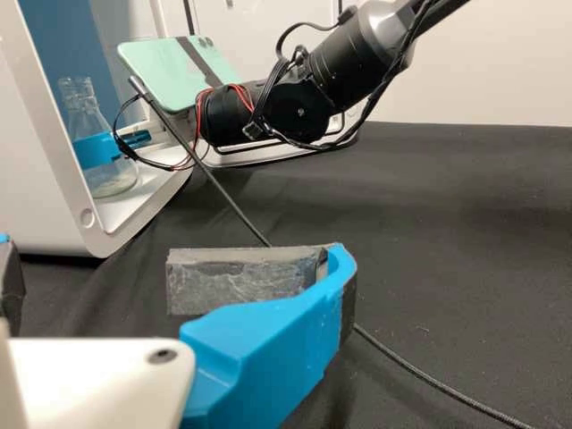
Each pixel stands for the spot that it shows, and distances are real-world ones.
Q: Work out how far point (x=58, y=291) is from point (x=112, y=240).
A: Approx. 7.0 centimetres.
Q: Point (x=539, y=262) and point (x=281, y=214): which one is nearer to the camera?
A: Point (x=539, y=262).
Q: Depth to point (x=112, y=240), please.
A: Approx. 43.1 centimetres.
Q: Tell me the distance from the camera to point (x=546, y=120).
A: Approx. 61.9 centimetres.
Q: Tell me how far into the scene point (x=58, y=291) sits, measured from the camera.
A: Approx. 39.0 centimetres.
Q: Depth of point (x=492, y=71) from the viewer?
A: Approx. 61.5 centimetres.
